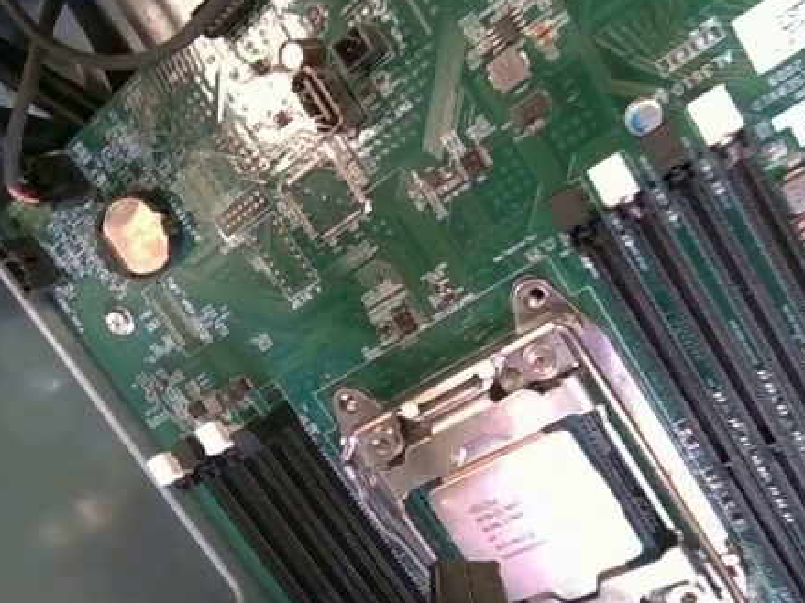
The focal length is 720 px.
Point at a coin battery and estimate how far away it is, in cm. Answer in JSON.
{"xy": [132, 230], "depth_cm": 18.3}
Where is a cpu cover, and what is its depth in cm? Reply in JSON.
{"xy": [393, 431], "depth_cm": 18.2}
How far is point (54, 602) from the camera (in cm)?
16.9
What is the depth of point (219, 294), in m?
0.189
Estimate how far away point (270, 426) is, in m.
0.185
